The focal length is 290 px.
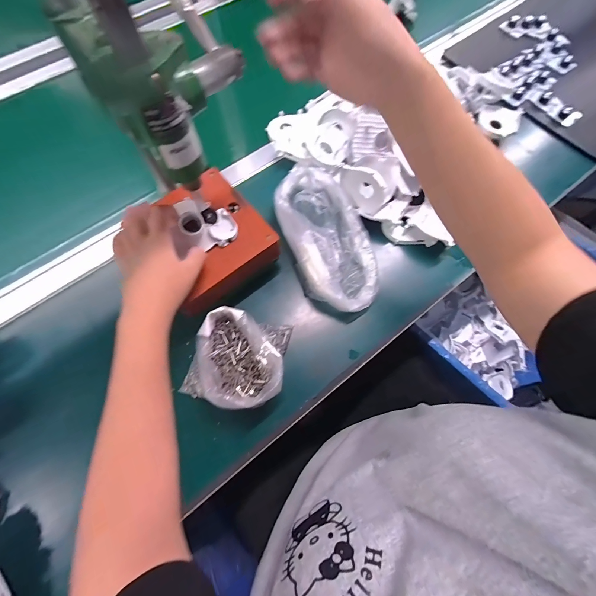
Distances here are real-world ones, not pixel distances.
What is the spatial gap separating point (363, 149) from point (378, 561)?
48.6cm

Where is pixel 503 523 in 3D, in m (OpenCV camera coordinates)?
(0.125, 0.138, 0.180)

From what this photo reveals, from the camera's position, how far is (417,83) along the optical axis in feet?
0.794

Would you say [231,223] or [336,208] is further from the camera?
[336,208]

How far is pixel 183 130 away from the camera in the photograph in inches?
9.76

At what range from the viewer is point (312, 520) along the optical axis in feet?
0.829

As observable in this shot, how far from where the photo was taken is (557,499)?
0.172 meters

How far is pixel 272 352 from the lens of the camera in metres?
0.346

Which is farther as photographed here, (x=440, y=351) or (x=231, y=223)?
(x=440, y=351)

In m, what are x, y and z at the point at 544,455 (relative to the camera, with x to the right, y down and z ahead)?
(0.163, 0.104, 0.195)

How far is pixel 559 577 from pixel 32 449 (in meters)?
0.515

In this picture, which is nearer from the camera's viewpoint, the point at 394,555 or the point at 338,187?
the point at 394,555

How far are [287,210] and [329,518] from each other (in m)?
0.369

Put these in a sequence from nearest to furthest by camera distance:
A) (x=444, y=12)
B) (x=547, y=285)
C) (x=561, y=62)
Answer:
(x=547, y=285), (x=561, y=62), (x=444, y=12)

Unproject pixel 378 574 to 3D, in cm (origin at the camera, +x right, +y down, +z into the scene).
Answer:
(5.5, 18.8, 20.0)

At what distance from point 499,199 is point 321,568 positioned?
0.340 metres

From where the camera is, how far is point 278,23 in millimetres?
253

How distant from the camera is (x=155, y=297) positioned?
0.293m

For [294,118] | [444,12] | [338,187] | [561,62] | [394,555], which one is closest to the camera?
[394,555]

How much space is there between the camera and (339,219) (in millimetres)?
456

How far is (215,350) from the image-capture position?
0.366 m

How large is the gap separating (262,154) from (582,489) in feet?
1.818

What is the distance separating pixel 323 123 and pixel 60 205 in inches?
66.36
